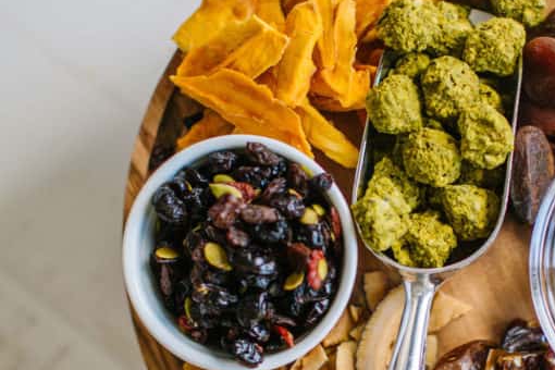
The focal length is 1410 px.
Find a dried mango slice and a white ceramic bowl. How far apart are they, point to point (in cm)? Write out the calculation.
Dried mango slice: pixel (245, 106), depth ≈ 63.4 cm
White ceramic bowl: pixel (149, 288), depth ≈ 61.6 cm
Gap across the image ≈ 9.1 cm
Depth gap = 63.4 - 61.6 = 1.8 cm
Distance = sqrt(gap across the image^2 + depth gap^2) = sqrt(9.1^2 + 1.8^2) = 9.3 cm
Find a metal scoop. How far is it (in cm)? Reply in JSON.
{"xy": [418, 295], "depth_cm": 62.4}
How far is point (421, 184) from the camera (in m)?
0.63
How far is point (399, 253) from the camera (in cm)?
62.1
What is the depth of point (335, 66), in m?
0.64
